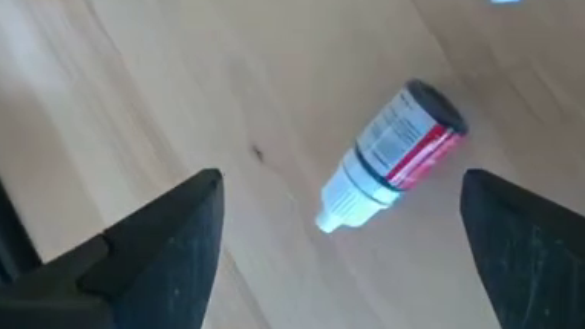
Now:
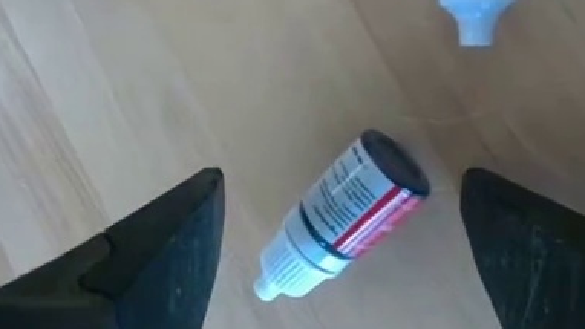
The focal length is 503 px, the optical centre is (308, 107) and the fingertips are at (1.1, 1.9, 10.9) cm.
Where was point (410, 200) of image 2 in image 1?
[452, 136]
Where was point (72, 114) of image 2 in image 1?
[150, 83]
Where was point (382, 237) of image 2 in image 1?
[428, 170]
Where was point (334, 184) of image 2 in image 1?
[385, 125]
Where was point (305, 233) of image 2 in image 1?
[361, 169]
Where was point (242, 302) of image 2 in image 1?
[304, 236]
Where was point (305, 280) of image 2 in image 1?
[362, 211]
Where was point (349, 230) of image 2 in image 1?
[399, 164]
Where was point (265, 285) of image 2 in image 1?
[326, 217]
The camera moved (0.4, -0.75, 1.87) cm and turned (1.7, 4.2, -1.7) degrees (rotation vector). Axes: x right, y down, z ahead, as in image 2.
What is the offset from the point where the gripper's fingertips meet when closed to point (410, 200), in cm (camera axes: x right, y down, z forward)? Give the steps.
Match in image 1: (452, 136)
Lens distortion: small
With the camera's turn undone = (452, 136) rotated by (-1.7, -4.2, 1.7) degrees = (412, 154)
Shift in y = 154 - 200 = -46 px
Pixels from centre = 154 - 107 = 47 px
Depth = (focal length × move down - pixels from centre × move ahead) / shift = (503 × (-0.75) - 47 × 1.87) / (-46) = (-377.25 - 87.89) / (-46) = -465.14 / (-46) = 10.1 cm
Right of the camera = (x - centre x) × depth / focal length = (410 - 308) × 10.1 / 503 = 2.0 cm
Down from the camera = (y - centre y) × depth / focal length = (200 - 107) × 10.1 / 503 = 1.9 cm
From the fingertips = (right, down, depth) - fingertips = (2.0, 1.9, 10.1) - (1.1, 1.9, 10.9) = (0.9, 0.0, -0.8) cm
Between the fingers? yes
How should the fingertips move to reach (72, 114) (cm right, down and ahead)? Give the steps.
Match in image 1: (150, 83)
Lens distortion: small
With the camera's turn undone = (150, 83) rotated by (-1.7, -4.2, 1.7) degrees = (109, 92)
Shift in x = 109 - 72 = 37 px
Pixels from centre = 109 - 308 = -199 px
Depth = (focal length × move right - pixels from centre × move ahead) / shift = (503 × 0.4 - (-199) × 1.87) / 37 = (201.2 - (-372.13)) / 37 = 573.33 / 37 = 15.5 cm
Right of the camera = (x - centre x) × depth / focal length = (72 - 308) × 15.5 / 503 = -7.3 cm
Down from the camera = (y - centre y) × depth / focal length = (114 - 107) × 15.5 / 503 = 0.2 cm
From the fingertips = (right, down, depth) - fingertips = (-7.3, 0.2, 15.5) - (1.1, 1.9, 10.9) = (-8.4, -1.7, 4.6) cm
Between the fingers? no
